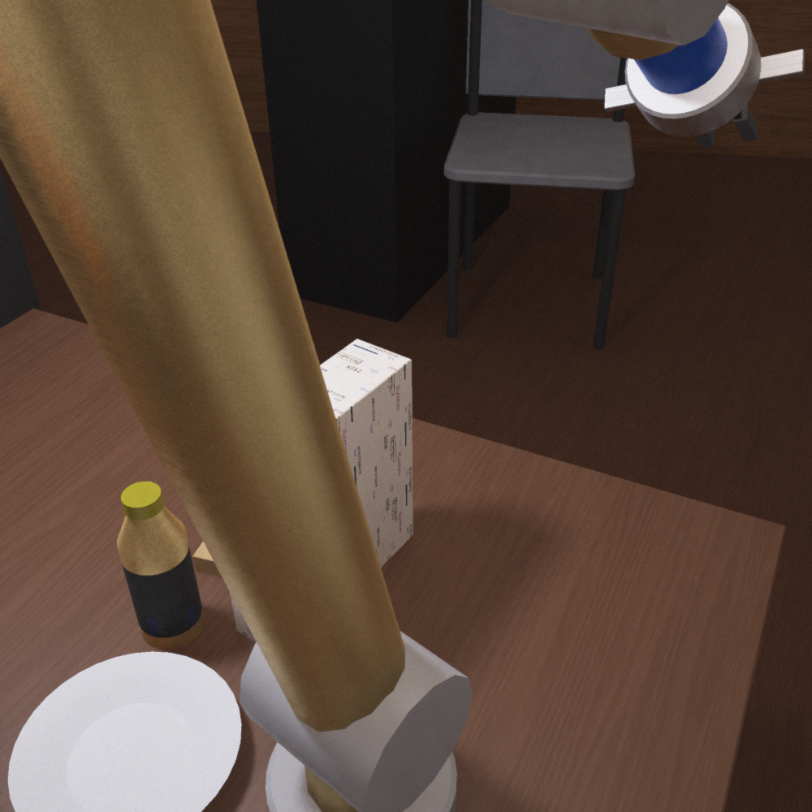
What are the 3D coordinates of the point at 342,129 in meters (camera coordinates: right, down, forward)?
(-0.154, -0.667, 2.167)

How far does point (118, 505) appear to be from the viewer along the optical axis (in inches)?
35.42

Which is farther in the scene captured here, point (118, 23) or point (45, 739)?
point (45, 739)

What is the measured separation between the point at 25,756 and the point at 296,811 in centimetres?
21.3

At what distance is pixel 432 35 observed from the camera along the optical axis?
215.8cm

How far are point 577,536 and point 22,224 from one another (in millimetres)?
2627

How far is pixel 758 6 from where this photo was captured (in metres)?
3.077

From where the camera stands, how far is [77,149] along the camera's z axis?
0.836 ft

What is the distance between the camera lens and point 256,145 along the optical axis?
3510mm

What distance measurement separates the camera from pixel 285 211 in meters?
2.381

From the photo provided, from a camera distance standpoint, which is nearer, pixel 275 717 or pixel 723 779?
pixel 275 717

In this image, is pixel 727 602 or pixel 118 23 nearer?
pixel 118 23

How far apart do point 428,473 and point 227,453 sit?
1.951 ft

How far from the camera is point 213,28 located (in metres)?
0.273

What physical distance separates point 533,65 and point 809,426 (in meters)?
1.121

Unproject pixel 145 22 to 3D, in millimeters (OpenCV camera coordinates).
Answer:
(-70, -104, 242)

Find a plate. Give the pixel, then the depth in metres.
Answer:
(128, 739), 0.682 metres

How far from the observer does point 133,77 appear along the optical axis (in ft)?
0.811
